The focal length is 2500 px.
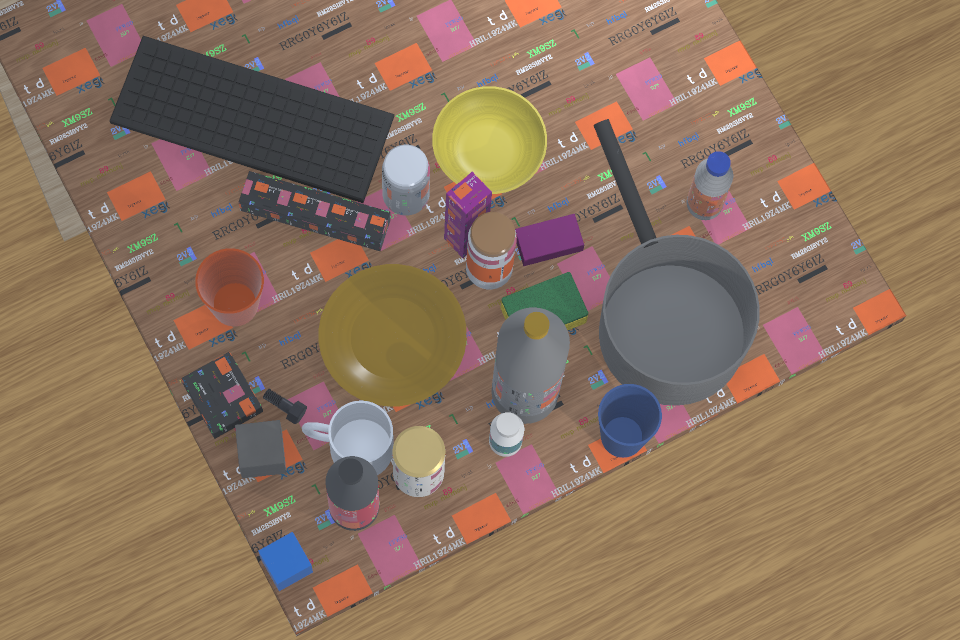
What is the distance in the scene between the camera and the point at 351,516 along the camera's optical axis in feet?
10.235

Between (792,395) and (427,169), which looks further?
(792,395)

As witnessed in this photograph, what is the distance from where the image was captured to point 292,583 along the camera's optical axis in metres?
3.180

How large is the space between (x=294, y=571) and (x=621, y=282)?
577 millimetres

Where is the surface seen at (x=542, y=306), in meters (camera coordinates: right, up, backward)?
(0.081, 0.018, -3.254)

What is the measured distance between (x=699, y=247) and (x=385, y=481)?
1.661 ft

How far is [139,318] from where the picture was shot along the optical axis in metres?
3.277

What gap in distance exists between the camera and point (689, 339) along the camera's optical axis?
10.777ft

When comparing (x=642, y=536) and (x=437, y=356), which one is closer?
(x=437, y=356)

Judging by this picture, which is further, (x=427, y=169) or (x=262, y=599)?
(x=262, y=599)

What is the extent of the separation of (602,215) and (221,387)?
0.557 m

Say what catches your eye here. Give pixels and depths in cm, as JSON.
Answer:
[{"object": "mug", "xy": [357, 434], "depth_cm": 323.6}, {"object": "box", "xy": [222, 395], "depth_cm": 322.2}]

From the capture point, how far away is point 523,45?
11.159 feet

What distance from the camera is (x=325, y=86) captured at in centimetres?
337.6

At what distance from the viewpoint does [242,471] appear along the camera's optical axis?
3.182 metres

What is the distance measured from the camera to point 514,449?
3210 mm

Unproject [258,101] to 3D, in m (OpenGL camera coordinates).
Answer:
(-0.297, 0.293, -3.352)

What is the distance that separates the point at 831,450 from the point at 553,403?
44.61 inches
